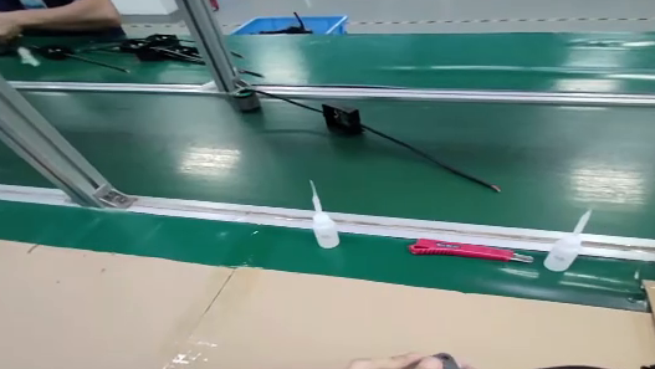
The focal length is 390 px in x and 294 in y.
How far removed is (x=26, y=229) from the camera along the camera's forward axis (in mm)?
576

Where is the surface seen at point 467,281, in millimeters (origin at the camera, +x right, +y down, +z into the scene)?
(144, 131, 377)

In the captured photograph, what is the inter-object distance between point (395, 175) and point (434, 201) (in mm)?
88

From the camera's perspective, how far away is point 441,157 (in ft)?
2.038

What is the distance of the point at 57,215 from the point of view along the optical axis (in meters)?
0.598

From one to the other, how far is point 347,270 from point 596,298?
0.831 ft

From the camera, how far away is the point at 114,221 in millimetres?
568

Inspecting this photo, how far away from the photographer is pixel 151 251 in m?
0.502

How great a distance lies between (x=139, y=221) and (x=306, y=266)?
0.266m

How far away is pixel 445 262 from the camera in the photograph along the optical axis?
0.401 meters

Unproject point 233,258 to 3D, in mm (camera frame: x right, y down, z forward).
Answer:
(-110, 117, 467)

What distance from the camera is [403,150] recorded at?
0.663 m

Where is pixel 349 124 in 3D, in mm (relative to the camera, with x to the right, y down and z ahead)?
(41, -127, 694)

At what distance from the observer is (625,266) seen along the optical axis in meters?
0.366

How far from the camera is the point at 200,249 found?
0.493 m
